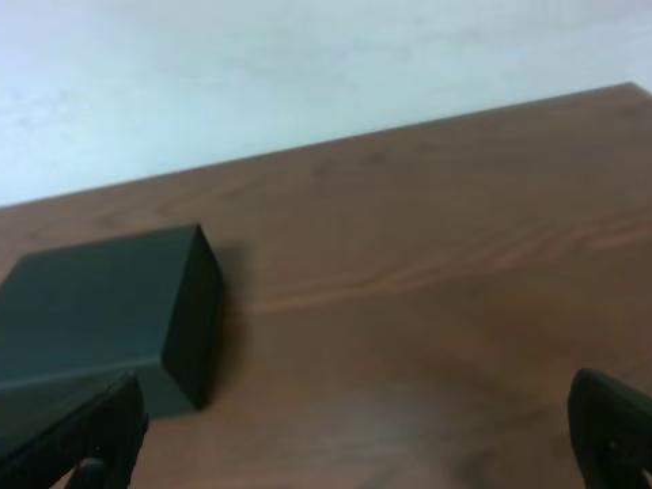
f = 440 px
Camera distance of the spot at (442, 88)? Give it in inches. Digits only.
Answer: 27.7
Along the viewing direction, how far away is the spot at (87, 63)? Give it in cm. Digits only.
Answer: 65.2
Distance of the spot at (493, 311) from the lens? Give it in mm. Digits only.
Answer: 426
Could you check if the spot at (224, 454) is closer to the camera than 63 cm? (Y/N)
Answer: Y
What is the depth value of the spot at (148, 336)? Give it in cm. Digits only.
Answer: 36.3
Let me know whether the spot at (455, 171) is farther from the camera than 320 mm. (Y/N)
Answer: Y
